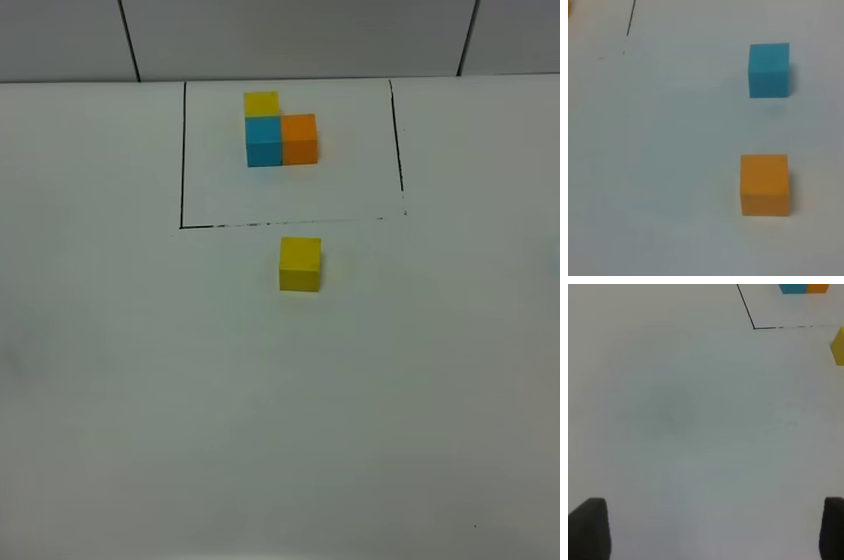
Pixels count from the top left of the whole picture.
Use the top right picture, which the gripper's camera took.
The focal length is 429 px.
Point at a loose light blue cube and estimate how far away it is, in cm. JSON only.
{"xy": [769, 69], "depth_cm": 43.4}
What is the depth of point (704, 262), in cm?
36.6
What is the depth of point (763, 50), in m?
0.45
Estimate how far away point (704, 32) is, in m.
0.55
